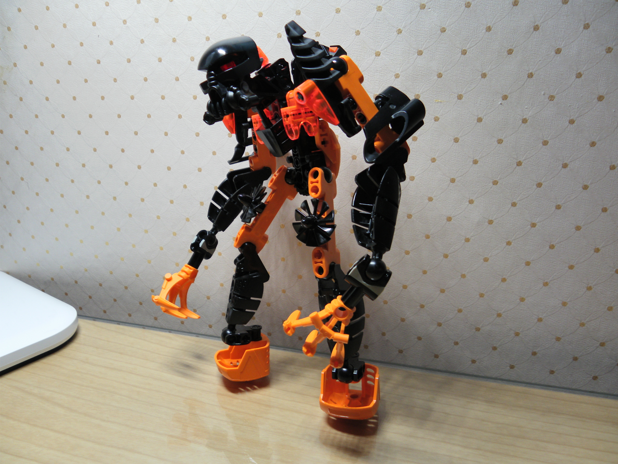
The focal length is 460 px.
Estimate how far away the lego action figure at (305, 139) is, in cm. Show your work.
Opposite edges: (300, 27), (230, 380)
Real size: about 18.8 cm
Size in pixels = sqrt((300 - 230)^2 + (380 - 27)^2) = 360 px
Distance = focal length * real size / size in pixels = 460 * 18.8 / 360 = 24.0 cm
